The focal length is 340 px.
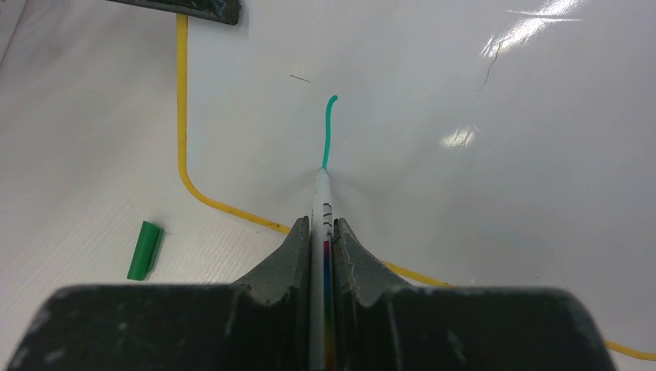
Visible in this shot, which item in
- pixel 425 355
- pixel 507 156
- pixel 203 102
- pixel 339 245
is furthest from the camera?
pixel 203 102

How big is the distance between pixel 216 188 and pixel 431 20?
0.561 ft

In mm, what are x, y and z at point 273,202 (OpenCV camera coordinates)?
(-37, 11, 233)

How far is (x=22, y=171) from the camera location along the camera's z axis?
264 mm

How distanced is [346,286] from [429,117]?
12.7 centimetres

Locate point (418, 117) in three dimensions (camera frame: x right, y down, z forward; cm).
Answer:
(4.9, -3.7, 17.8)

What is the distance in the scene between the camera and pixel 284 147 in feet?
0.68

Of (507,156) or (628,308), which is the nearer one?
(507,156)

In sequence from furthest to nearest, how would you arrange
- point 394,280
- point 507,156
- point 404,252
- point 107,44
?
point 107,44, point 404,252, point 507,156, point 394,280

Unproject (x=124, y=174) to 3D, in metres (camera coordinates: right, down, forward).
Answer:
(-0.162, -0.010, 0.268)

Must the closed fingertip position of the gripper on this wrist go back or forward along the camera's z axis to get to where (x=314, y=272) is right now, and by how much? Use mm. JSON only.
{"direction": "back", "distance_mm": 37}

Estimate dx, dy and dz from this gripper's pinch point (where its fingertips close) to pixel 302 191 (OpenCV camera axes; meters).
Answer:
(-0.014, -0.014, 0.073)

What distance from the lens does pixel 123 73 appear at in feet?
0.98

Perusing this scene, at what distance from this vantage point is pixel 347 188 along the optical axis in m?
0.21

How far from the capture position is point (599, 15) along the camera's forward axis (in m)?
0.13

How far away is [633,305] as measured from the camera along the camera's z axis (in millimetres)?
209

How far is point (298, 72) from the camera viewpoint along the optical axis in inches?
7.14

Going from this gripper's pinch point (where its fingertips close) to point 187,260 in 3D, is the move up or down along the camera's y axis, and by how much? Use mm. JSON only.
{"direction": "down", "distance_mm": 38}

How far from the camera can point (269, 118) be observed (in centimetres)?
20.0

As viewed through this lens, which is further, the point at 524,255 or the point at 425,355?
the point at 524,255

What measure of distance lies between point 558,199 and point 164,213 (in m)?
0.27

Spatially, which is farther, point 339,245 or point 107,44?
point 107,44

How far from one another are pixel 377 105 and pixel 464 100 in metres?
0.04

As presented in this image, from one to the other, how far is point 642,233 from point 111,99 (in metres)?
0.39

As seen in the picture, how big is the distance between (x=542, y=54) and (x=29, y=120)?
36.9cm

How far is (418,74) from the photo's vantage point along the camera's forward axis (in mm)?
166

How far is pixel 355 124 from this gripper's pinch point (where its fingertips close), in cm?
6.8
